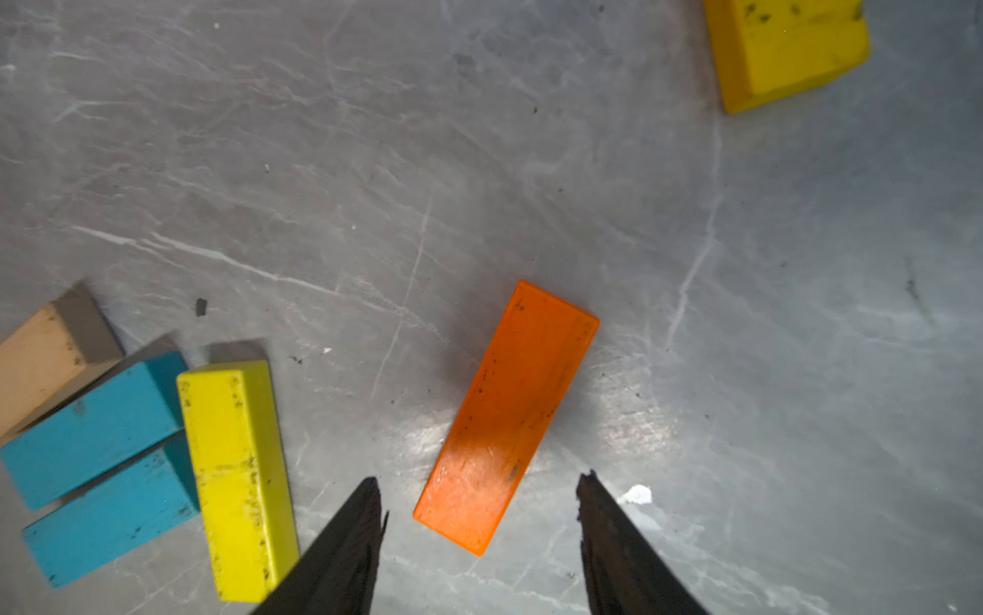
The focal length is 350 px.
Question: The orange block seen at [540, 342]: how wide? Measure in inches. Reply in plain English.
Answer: 1.1 inches wide.

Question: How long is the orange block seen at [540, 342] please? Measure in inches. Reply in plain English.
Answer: That's around 3.5 inches.

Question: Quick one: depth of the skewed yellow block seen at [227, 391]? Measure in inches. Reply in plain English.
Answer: 5.1 inches.

